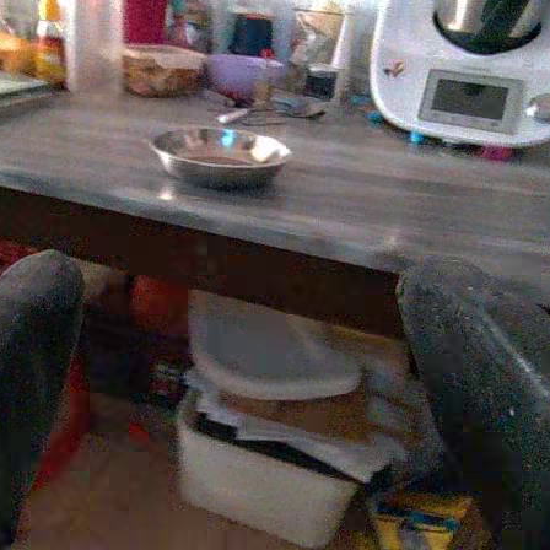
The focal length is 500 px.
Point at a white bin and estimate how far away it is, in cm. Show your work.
Pixel: (222, 489)
Edge pixels: (179, 438), (335, 529)
Span in pixels = √((335 − 179)² + (529 − 438)²) = 181 px
Physical span ≈ 28.9 cm
Depth = focal length × physical span / span in pixels = 500 × 28.9 / 181 = 79.8 cm
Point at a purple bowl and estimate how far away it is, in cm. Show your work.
Pixel: (233, 74)
Edge pixels: (243, 99), (247, 57)
Span in pixels = √((247 − 243)² + (99 − 57)²) = 42 px
Physical span ≈ 6.9 cm
Depth = focal length × physical span / span in pixels = 500 × 6.9 / 42 = 82.1 cm
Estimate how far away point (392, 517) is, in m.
0.775
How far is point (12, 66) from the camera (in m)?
0.785
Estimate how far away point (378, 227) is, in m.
0.393
